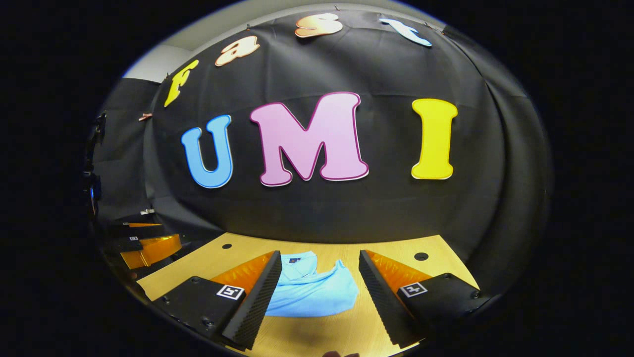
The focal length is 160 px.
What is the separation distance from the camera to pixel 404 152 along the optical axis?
43.9 cm

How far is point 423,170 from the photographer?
44.1cm

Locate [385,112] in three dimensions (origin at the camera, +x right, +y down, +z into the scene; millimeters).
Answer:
(209, -242, 409)

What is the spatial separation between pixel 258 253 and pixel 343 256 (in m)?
0.373

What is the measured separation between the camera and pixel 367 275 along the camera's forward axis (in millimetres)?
108

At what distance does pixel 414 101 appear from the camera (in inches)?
14.46

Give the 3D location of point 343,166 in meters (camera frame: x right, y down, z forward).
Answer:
(0.082, -0.056, 0.487)

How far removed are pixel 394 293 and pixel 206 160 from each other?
74.5 centimetres

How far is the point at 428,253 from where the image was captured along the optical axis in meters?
0.435

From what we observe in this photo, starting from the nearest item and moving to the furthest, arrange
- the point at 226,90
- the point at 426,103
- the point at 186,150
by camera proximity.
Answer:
the point at 426,103 → the point at 226,90 → the point at 186,150

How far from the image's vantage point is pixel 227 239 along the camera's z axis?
74.4 cm

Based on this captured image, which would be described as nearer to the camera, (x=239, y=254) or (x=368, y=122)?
(x=368, y=122)

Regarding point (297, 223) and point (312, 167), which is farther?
point (297, 223)

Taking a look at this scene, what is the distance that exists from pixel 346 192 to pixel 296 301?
1.387ft

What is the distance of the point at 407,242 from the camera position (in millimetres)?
550

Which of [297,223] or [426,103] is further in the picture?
[297,223]

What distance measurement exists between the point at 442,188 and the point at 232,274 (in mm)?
637

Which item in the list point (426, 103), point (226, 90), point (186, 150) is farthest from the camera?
point (186, 150)

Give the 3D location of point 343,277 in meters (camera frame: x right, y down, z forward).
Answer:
(0.089, 0.349, 0.427)

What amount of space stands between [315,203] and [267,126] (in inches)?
13.30

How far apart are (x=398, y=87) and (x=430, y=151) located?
0.845 feet

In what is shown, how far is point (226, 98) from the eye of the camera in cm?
46.3

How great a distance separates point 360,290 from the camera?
1.150ft
